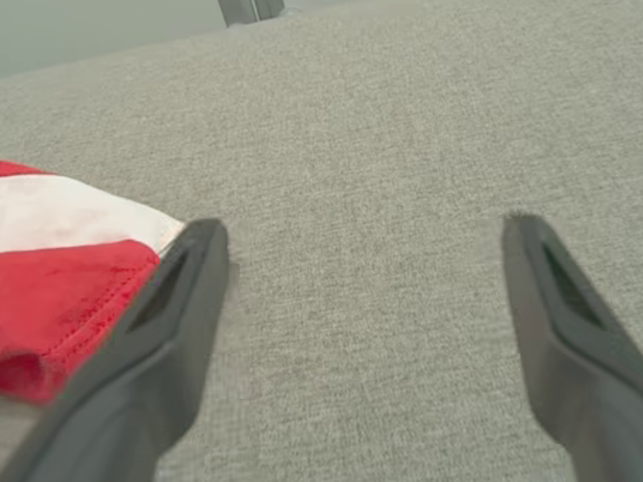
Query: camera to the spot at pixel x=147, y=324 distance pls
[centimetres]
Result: 8.9 cm
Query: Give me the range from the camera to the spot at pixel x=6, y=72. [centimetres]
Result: 75.1 cm
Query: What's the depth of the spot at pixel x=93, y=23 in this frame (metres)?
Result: 0.729 m
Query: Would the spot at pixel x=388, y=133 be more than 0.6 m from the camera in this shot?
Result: no
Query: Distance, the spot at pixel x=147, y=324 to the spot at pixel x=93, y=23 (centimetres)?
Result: 72.1 cm
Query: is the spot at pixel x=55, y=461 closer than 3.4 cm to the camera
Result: no
